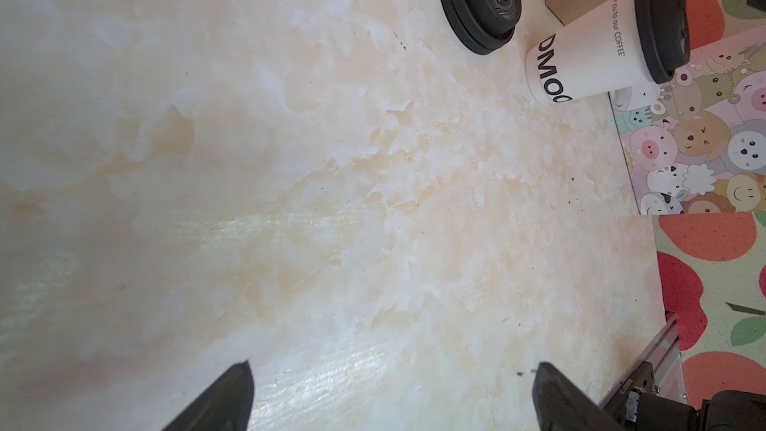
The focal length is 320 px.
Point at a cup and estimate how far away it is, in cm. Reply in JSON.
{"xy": [623, 46], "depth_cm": 27.3}
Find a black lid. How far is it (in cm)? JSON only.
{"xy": [662, 18], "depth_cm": 25.5}
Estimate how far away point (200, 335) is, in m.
0.14
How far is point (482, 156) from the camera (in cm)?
28.5
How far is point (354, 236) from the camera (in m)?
0.20
